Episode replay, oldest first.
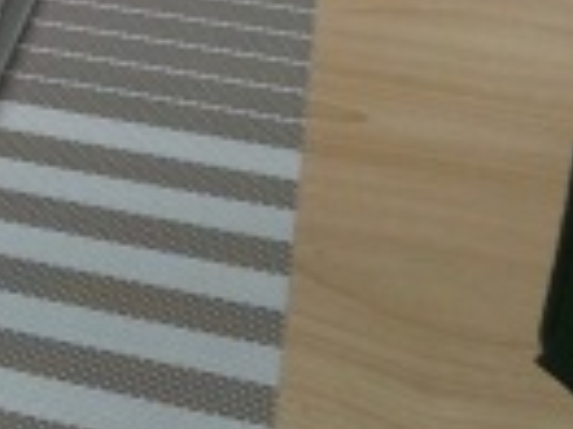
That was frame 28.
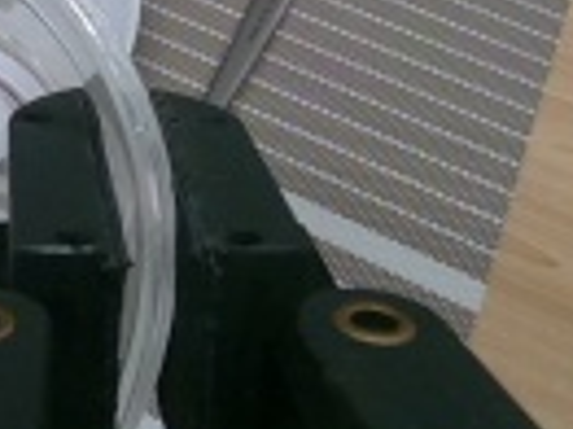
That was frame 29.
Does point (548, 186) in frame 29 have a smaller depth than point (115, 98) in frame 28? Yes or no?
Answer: No.
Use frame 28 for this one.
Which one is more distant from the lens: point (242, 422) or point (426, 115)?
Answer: Point (426, 115).
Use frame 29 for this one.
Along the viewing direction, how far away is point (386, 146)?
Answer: Approx. 14 inches.
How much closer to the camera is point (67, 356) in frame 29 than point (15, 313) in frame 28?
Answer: 7 inches.
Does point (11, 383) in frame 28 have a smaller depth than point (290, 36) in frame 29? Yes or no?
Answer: Yes.
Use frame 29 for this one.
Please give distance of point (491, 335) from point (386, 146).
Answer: Approx. 3 inches.
